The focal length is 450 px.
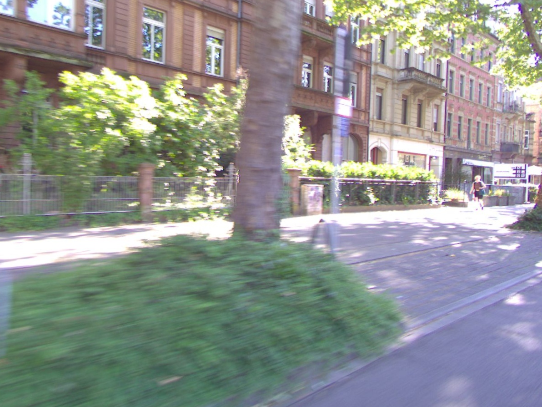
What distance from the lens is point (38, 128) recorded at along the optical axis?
11738 millimetres

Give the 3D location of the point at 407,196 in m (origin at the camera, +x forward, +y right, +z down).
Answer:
(21.48, 6.06, -0.30)

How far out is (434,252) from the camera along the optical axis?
9404 millimetres

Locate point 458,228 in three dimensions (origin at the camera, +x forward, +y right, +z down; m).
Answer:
(14.19, 5.40, 0.67)

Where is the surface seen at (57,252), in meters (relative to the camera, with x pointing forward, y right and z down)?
(6.97, -3.48, 0.77)

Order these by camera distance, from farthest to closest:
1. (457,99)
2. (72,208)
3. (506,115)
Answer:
(506,115)
(457,99)
(72,208)

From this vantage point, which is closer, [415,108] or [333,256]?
[333,256]

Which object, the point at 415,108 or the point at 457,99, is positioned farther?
the point at 457,99

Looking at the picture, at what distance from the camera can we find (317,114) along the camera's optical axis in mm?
23977

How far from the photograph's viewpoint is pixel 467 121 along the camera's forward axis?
42.9m

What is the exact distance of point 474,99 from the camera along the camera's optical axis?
143 ft

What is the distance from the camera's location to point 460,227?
14263mm

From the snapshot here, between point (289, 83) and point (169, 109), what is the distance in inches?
329

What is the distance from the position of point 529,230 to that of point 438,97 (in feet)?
82.3

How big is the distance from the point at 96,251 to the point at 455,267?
610cm

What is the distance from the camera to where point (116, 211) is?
34.2 feet

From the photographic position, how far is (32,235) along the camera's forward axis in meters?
8.17

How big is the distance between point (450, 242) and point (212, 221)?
7157 millimetres

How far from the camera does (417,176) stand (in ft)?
73.5

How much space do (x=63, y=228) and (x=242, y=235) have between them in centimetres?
617

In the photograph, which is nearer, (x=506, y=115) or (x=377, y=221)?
(x=377, y=221)

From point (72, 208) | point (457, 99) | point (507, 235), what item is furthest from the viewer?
point (457, 99)

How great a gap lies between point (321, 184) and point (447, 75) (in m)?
28.0
